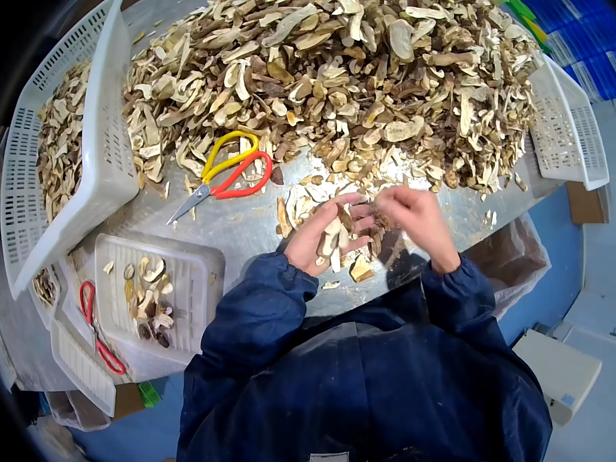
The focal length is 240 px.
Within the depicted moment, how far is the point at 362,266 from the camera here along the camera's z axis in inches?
15.11

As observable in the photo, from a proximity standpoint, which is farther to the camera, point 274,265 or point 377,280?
point 377,280

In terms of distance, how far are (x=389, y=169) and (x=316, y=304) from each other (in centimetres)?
26.8

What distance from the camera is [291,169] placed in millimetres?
377

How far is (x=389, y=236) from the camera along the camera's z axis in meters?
0.39

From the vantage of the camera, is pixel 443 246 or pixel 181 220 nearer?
pixel 443 246

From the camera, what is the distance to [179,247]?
0.36m

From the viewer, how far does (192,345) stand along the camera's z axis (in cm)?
36.8

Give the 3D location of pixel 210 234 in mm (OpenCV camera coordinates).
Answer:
(-160, 4, 366)

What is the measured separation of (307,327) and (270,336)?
0.295 feet

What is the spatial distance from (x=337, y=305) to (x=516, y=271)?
762 millimetres

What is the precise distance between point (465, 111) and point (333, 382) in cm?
42.3

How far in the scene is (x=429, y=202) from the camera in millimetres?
272

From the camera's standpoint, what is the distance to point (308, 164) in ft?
1.24

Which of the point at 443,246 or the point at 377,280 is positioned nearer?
the point at 443,246

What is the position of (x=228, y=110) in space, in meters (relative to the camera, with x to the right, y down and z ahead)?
(-0.118, -0.172, 0.296)

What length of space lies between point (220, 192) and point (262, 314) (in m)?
0.20

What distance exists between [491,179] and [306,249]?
0.43 meters

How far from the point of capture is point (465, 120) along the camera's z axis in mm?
286

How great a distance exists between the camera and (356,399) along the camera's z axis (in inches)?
7.06

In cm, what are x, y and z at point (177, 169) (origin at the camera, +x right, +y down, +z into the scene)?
(-23.0, -10.8, 35.8)
